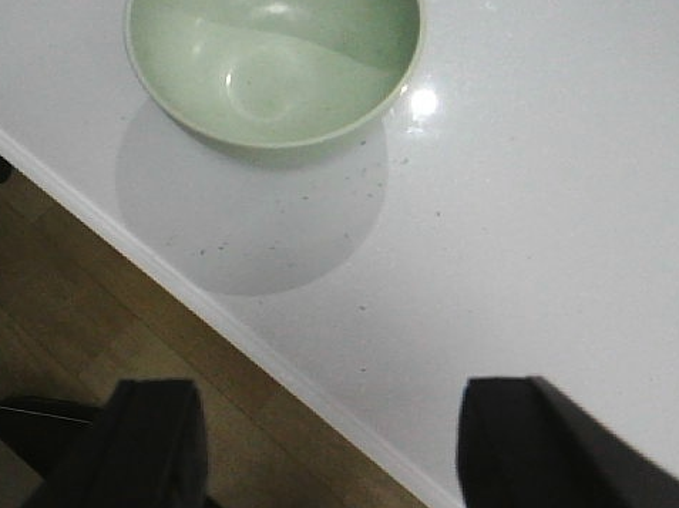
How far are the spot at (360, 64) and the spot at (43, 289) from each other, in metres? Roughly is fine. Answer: 0.96
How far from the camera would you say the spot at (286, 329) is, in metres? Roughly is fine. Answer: 0.32
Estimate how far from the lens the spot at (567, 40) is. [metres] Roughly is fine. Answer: 0.39
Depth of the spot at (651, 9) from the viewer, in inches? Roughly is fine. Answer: 16
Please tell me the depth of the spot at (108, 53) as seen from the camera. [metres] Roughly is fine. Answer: 0.37
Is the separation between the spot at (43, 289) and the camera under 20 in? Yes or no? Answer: no
